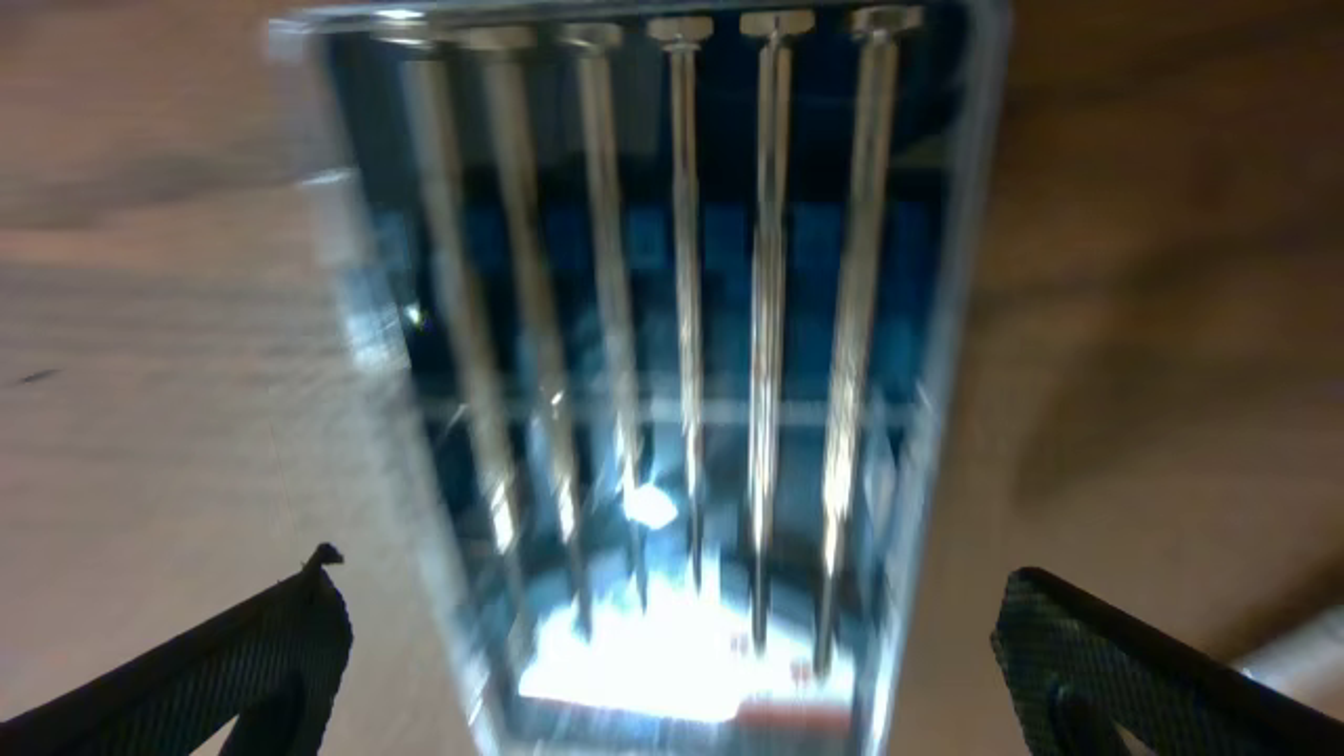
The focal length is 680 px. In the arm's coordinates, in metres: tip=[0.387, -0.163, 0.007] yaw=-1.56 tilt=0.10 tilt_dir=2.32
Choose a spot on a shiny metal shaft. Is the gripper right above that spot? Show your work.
Shiny metal shaft: pixel (870, 169)
Going straight down, the gripper lands at: (673, 538)
Error right in the image ~ 0.023 m
Error up in the image ~ 0.060 m
Image right, in the arm's axes = (cos(yaw), sin(yaw)) = (cos(-1.56), sin(-1.56)) = (0.011, -1.000)
Image up, in the arm's axes = (-sin(yaw), cos(yaw)) = (1.000, 0.011)
Move = error right * image right + error up * image up = 0.023 * (0.011, -1.000) + 0.060 * (1.000, 0.011) = (0.060, -0.022) m
Target = tip + move = (0.387, -0.163) + (0.060, -0.022) = (0.447, -0.185) m
Distance to move = sqrt(0.060**2 + (-0.022)**2) = 0.064 m
Lined up (within 0.02 m)? 0.064 >= 0.02, so no
